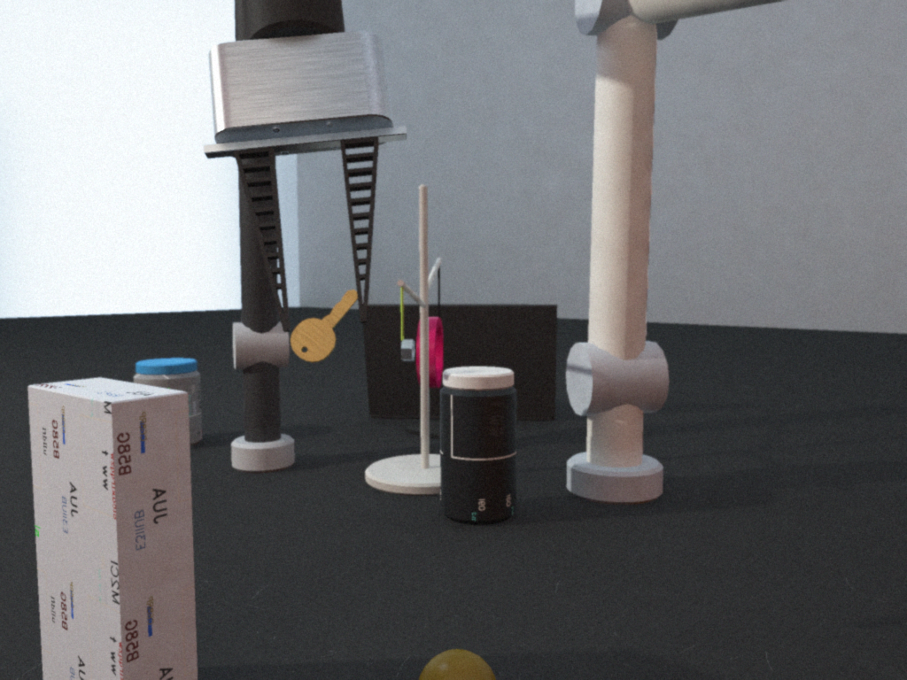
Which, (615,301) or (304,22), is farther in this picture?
(615,301)

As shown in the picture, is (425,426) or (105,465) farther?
(425,426)

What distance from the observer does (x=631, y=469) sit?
792 mm

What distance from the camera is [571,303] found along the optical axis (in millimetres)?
4175

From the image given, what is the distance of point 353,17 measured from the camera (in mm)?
5303

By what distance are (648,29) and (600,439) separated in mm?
423

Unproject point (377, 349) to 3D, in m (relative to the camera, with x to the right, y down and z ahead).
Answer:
(-0.123, 0.015, 1.222)

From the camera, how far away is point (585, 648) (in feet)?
1.585

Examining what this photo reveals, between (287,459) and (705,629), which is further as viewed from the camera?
(287,459)

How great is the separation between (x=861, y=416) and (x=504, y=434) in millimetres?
847

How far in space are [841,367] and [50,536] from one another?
195.4cm

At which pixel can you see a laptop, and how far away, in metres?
[465,344], 1.206 metres

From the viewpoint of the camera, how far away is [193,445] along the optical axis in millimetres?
1065

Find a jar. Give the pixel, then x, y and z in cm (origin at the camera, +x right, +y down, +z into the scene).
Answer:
[478,444], at (2.4, 9.9, 71.0)

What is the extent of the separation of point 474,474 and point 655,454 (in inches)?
15.20

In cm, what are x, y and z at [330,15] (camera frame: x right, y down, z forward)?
(-8.1, -21.3, 49.3)

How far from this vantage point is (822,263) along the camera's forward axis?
325.5cm

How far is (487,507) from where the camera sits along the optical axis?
716mm

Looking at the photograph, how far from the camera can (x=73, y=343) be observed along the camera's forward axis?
2.735 meters
